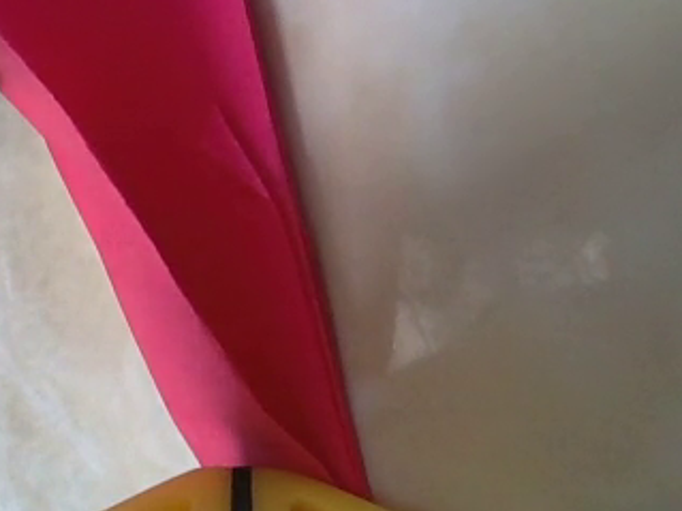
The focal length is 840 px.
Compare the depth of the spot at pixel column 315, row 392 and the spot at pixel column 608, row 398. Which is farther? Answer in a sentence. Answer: In terms of distance to the camera, between the spot at pixel column 315, row 392 and the spot at pixel column 608, row 398 the larger belongs to the spot at pixel column 315, row 392.
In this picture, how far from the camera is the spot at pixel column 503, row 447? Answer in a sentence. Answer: The spot at pixel column 503, row 447 sits 7.4 centimeters from the camera.
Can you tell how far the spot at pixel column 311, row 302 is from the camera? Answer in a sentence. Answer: The spot at pixel column 311, row 302 appears at a camera distance of 8.3 centimeters.
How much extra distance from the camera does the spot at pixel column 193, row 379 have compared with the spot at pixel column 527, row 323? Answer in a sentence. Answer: From the camera, the spot at pixel column 193, row 379 is more distant than the spot at pixel column 527, row 323 by 2.7 centimeters.
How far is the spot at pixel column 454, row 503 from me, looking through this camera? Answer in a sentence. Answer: The spot at pixel column 454, row 503 is at a depth of 8.0 centimeters.
